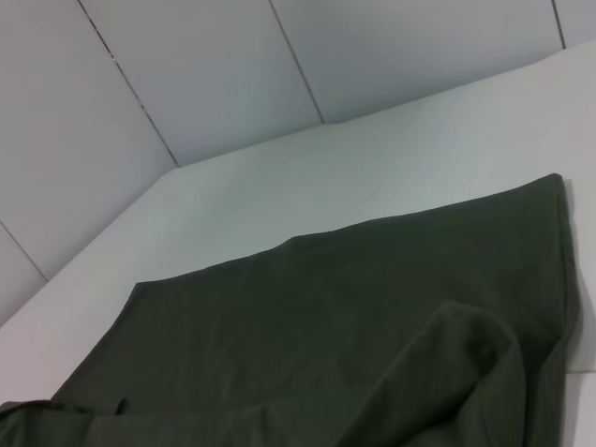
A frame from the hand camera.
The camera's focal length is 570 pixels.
Q: Can you tell how far pixel (78, 287) is from the camera (m)?
A: About 0.870 m from the camera.
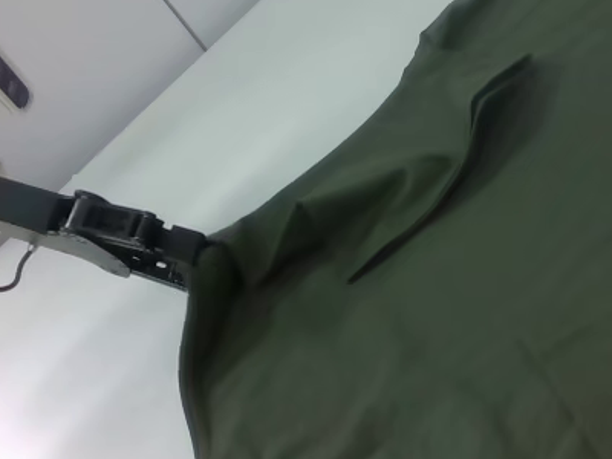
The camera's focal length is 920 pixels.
Q: Can you tell how far pixel (400, 374) is from the camera (m)?
A: About 0.444 m from the camera.
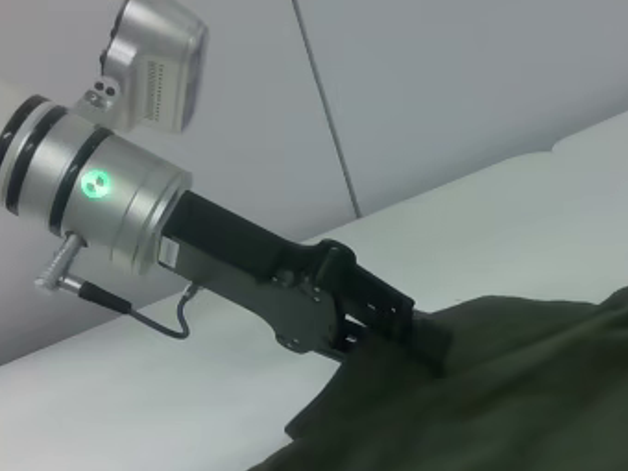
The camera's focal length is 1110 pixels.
Q: Can you tell how far pixel (586, 233) is from the camera (m)?
A: About 0.711 m from the camera.
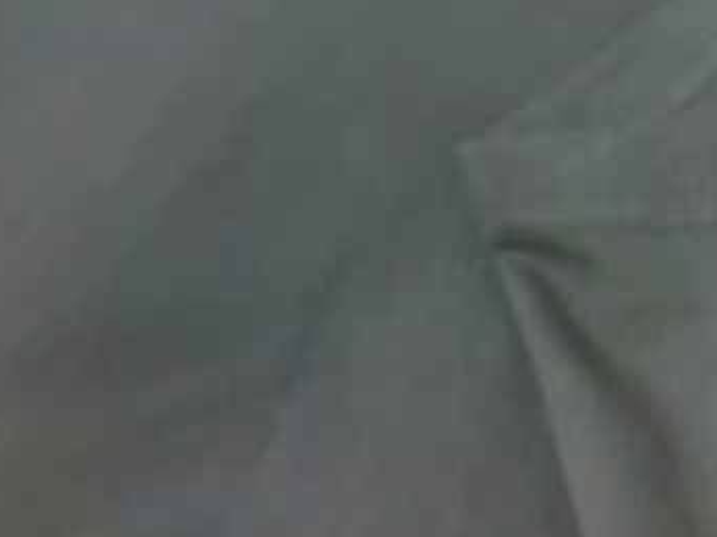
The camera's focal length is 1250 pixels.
Q: Can you tell how far pixel (34, 50) is from the camera (m)?
A: About 0.300 m from the camera.
